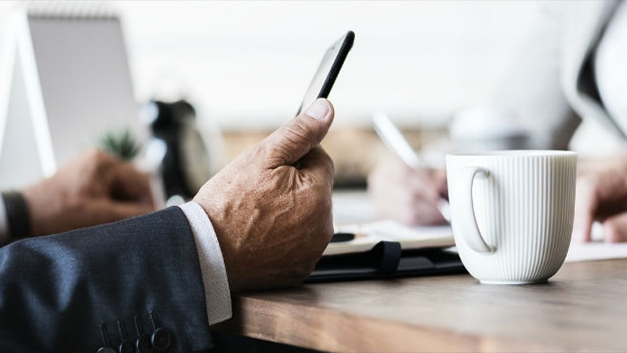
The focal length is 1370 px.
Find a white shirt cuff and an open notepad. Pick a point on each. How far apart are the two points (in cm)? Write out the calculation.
White shirt cuff: pixel (210, 263), depth ~ 97.7 cm
Open notepad: pixel (388, 253), depth ~ 102.2 cm
Gap in the image plane ~ 13.0 cm
Depth gap = 102.2 - 97.7 = 4.5 cm
Distance = sqrt(gap in the image plane**2 + depth gap**2) = sqrt(13.0**2 + 4.5**2) = 13.8 cm
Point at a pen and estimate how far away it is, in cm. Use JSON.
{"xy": [404, 151], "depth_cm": 140.0}
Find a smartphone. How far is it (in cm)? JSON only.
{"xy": [327, 70], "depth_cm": 101.1}
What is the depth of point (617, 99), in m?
1.53
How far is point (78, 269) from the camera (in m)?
0.96
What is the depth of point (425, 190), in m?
1.49
